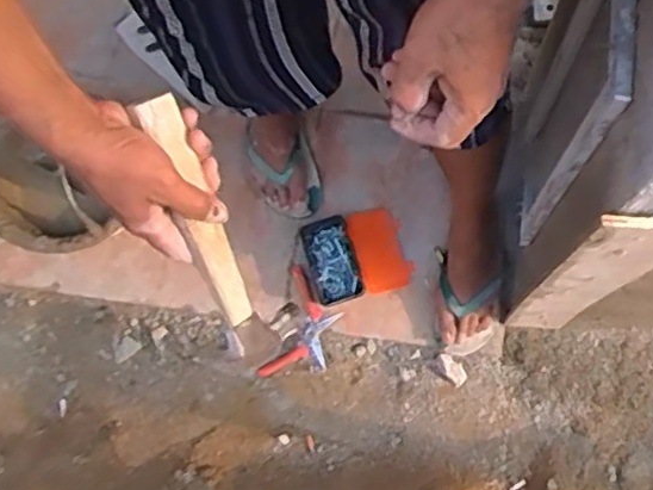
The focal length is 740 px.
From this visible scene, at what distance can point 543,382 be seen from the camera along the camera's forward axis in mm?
1249

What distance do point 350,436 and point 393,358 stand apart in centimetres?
14.8

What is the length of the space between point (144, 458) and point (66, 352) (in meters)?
0.229

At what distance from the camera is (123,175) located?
1.882 feet

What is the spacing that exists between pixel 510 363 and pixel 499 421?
10.0 centimetres

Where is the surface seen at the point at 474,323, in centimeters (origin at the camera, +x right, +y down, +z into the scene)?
(24.8, 13.0, 120.8)

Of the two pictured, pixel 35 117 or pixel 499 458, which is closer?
pixel 35 117

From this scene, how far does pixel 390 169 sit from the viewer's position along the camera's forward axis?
132.5 centimetres

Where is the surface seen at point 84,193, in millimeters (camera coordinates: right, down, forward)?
(-374, -82, 1220)

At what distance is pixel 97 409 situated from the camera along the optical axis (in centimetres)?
131.5

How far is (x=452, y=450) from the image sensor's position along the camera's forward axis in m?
1.210

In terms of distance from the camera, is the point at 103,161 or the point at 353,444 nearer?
the point at 103,161

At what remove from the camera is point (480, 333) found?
121.9 centimetres

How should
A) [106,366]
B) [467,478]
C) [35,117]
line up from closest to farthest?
1. [35,117]
2. [467,478]
3. [106,366]

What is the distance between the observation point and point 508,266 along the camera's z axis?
4.050 feet

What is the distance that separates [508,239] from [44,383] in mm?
816

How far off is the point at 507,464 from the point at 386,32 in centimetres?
80.9

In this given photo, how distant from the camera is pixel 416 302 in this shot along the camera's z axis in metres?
1.275

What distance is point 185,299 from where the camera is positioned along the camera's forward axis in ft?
4.369

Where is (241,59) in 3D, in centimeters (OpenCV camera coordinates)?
(-8.5, -19.3, 77.9)

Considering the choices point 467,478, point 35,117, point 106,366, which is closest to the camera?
point 35,117

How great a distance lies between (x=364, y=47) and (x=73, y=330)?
0.819 meters
